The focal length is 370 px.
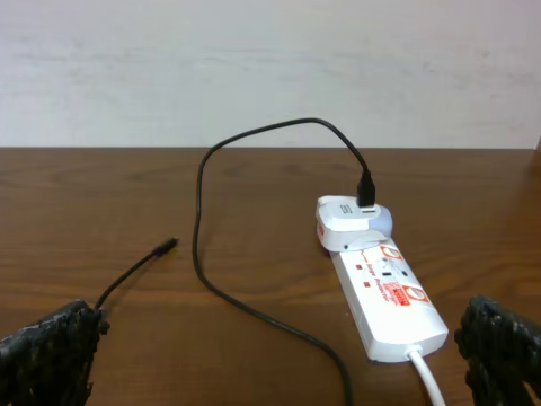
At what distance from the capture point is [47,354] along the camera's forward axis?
2.92 inches

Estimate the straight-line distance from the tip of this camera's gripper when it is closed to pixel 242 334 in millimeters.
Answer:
213

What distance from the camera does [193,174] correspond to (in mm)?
528

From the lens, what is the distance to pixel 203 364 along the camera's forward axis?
0.271 meters

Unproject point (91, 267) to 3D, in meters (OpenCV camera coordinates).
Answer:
(-0.176, 0.064, 0.359)

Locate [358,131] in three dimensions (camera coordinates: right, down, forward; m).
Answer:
(0.147, -0.119, 0.606)

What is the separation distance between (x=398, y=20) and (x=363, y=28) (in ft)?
0.169

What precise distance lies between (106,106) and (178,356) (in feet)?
1.402

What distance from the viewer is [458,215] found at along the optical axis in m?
0.442

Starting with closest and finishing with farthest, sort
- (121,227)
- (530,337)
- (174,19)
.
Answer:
1. (530,337)
2. (121,227)
3. (174,19)

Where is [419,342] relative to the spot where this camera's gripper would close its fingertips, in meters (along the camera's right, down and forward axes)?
(0.108, 0.066, 0.169)

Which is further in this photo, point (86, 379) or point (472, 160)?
point (472, 160)

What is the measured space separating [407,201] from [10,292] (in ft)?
1.465

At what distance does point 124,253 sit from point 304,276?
0.188 metres

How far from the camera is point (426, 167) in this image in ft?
1.835

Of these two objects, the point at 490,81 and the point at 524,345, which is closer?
the point at 524,345

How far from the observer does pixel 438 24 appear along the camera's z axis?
0.529 metres

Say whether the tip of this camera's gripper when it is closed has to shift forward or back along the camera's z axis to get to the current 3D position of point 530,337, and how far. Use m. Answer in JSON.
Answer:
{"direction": "back", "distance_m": 0.023}

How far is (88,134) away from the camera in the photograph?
579mm

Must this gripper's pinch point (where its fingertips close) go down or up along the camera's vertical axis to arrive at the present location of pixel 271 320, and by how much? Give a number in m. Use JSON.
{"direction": "down", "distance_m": 0.063}

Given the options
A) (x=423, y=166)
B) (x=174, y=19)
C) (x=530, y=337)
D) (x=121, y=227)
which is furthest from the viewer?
(x=423, y=166)

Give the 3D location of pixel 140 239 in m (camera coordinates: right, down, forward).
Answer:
(-0.142, 0.040, 0.398)

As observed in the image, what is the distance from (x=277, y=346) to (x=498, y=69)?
0.556 meters

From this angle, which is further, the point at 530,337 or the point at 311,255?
the point at 311,255

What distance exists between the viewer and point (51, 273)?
35.3 centimetres

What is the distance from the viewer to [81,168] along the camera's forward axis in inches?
21.47

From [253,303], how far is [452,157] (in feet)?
1.444
